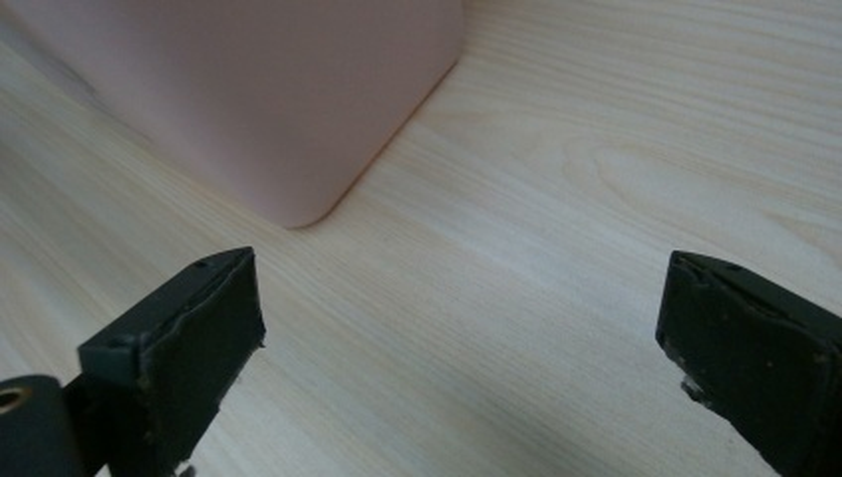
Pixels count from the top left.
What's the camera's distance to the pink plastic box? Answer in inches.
approximately 5.7 inches
